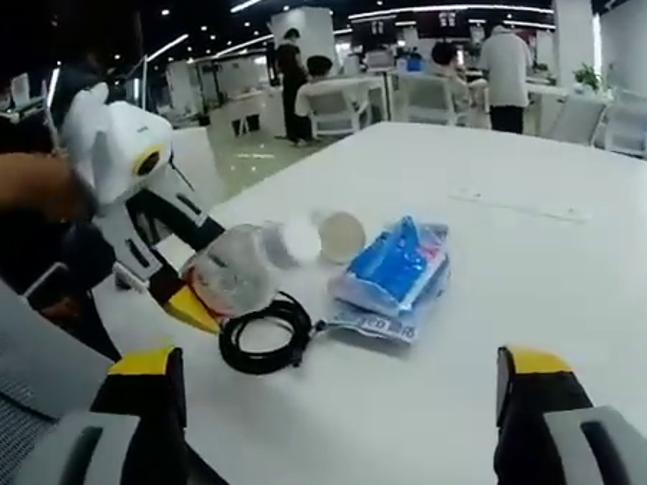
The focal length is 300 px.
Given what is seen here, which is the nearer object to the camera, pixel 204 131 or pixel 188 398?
pixel 188 398

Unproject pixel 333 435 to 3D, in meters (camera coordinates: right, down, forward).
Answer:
(0.007, 0.167, 0.224)

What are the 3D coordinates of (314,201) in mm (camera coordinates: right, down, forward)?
(-18, -83, 615)

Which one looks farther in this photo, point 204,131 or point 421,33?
point 421,33

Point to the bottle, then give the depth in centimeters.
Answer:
(240, 267), 19.9 centimeters

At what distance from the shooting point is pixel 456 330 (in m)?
0.296

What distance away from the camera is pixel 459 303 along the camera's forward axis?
0.326 meters

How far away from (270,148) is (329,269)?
3880 millimetres

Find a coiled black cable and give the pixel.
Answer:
[267, 333]

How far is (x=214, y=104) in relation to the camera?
5.164 metres

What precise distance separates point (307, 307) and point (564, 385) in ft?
1.051

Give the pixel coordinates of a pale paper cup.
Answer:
[336, 233]

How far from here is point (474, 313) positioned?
309mm

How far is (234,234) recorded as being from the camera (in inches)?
8.05

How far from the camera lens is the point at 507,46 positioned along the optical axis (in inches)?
68.74

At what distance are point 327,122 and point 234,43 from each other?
3826 mm

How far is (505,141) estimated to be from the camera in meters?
0.802

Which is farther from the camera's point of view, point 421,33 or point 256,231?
point 421,33

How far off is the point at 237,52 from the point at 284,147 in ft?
9.273

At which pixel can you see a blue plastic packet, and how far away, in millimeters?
(393,273), 339 millimeters

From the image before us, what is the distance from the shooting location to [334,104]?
2.747m

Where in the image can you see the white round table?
(620, 299)
